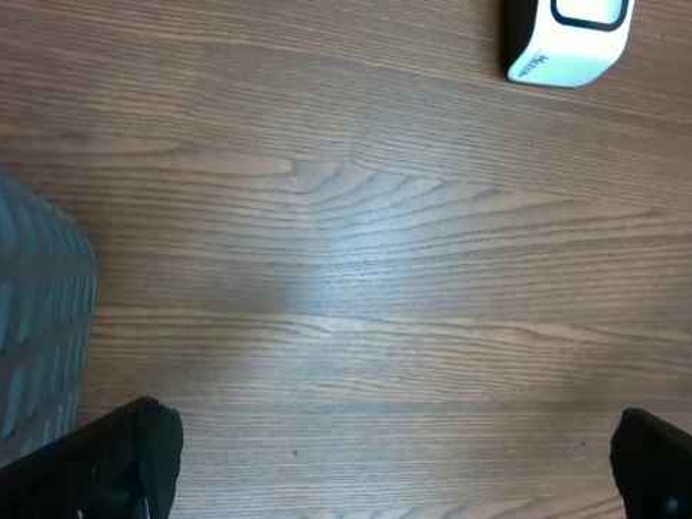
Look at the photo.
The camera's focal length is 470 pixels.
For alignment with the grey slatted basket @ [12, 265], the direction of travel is left.
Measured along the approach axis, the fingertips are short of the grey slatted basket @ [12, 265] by 8.4 centimeters.
